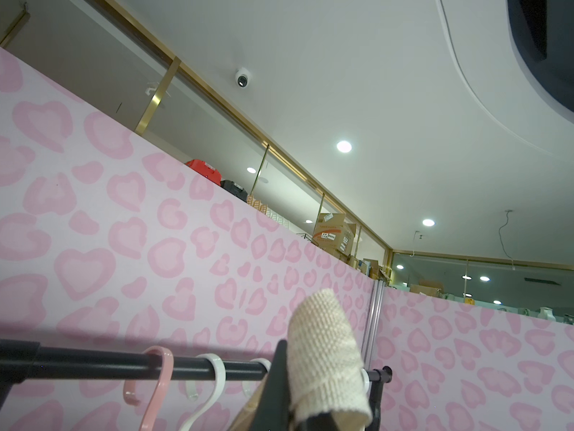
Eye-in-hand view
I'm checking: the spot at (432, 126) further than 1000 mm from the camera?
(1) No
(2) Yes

(2) Yes

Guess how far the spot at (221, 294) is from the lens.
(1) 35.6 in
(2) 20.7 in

(2) 20.7 in

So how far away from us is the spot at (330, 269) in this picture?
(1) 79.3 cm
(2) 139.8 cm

(1) 79.3 cm

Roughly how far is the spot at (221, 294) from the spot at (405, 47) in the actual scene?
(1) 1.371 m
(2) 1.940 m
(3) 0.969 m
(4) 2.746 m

(1) 1.371 m

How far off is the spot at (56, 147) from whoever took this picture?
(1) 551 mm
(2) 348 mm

(2) 348 mm

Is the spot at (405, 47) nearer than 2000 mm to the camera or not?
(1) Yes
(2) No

(1) Yes

